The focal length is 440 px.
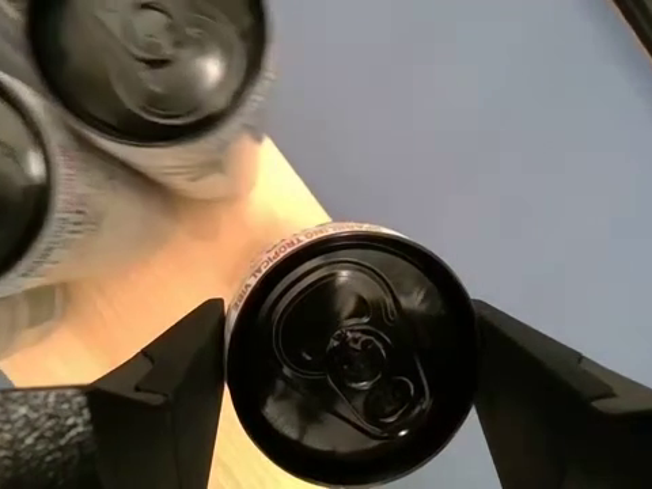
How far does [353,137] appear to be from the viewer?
0.331 m

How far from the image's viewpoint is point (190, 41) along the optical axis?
10.4 centimetres

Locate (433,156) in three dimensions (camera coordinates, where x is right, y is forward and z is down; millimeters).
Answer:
(82, 341, -67)

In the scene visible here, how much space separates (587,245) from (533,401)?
1.068 feet

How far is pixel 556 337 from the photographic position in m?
0.340

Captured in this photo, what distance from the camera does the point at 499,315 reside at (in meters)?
0.098

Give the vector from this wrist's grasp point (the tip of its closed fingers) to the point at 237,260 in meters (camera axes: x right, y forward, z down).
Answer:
(-0.059, 0.148, -0.010)

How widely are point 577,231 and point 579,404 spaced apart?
33.1 centimetres

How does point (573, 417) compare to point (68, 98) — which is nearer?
point (573, 417)

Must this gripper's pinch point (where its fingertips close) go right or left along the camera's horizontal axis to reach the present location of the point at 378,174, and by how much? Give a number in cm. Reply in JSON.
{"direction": "right", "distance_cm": 3.2}

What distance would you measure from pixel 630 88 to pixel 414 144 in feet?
0.641

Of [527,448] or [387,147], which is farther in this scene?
[387,147]

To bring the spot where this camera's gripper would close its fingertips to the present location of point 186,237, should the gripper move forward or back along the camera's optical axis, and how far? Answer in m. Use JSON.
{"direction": "forward", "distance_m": 0.144}

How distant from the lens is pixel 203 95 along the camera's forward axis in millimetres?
106

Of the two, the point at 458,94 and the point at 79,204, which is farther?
the point at 458,94

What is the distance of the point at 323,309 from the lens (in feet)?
0.337

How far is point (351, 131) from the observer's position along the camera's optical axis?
1.085 ft

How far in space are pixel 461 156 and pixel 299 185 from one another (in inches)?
5.78

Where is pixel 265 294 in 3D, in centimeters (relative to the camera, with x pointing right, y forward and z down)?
(-1.4, 10.1, 1.1)

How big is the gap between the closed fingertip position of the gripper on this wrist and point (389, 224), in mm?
224

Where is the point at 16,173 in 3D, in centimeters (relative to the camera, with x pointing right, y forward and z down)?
(-7.0, 9.6, -1.6)

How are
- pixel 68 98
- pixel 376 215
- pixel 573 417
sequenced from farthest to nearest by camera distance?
pixel 376 215 → pixel 68 98 → pixel 573 417

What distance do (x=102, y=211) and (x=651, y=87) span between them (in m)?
0.432

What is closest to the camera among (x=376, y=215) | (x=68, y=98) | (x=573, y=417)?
(x=573, y=417)

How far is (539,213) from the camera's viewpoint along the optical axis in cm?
35.1

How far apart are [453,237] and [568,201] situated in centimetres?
10.3

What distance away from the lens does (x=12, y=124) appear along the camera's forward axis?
0.097 meters
